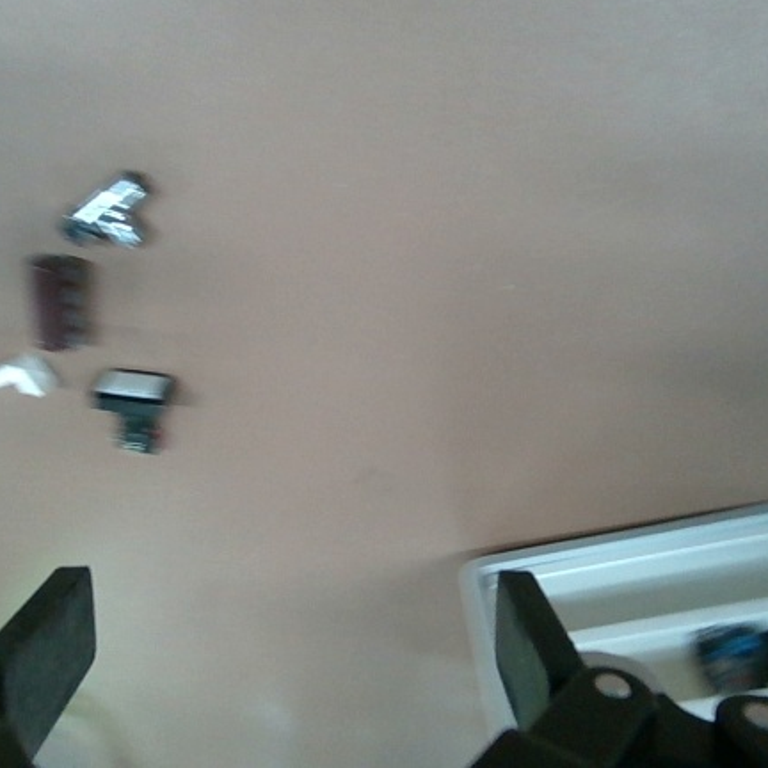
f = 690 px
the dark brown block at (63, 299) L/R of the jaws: Left.
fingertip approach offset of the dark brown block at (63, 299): 30 cm.
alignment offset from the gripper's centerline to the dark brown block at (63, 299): Left 17 cm, up 7 cm.
